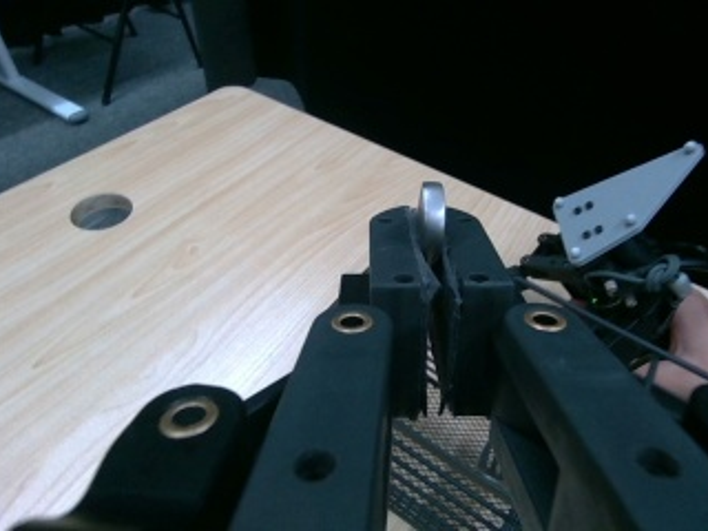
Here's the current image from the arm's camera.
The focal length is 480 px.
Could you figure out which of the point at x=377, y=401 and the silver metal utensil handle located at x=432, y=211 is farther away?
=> The silver metal utensil handle located at x=432, y=211 is more distant.
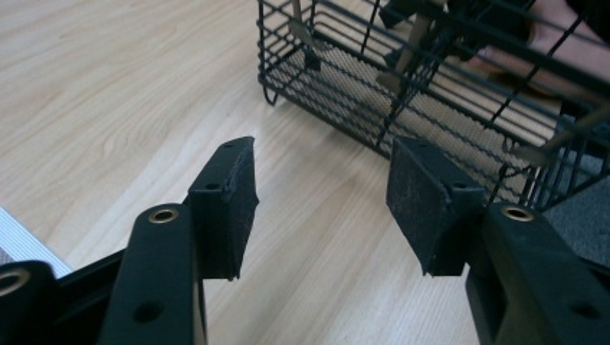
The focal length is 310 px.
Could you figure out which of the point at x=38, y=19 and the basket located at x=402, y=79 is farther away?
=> The point at x=38, y=19 is more distant.
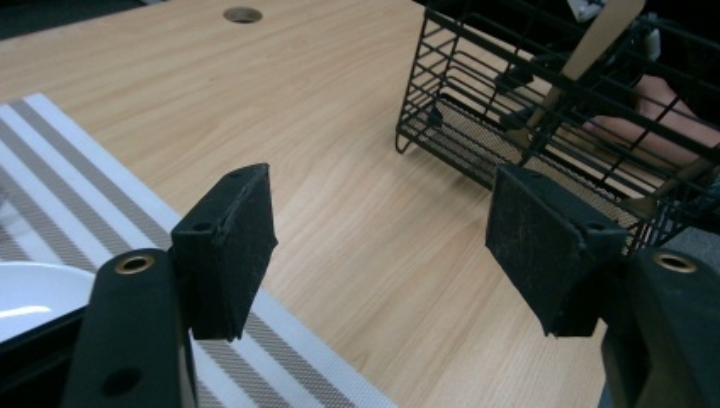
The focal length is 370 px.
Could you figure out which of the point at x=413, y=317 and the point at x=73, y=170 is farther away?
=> The point at x=73, y=170 is more distant.
